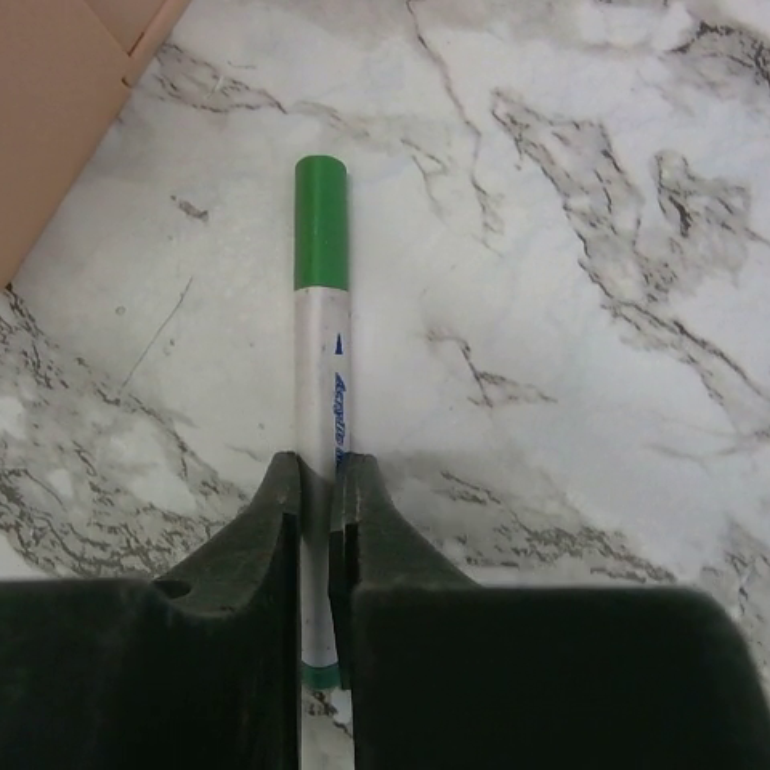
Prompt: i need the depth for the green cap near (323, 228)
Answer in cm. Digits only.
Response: 14.4

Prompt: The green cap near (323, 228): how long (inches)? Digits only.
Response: 1.2

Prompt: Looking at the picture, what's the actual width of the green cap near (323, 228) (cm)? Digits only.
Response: 1.2

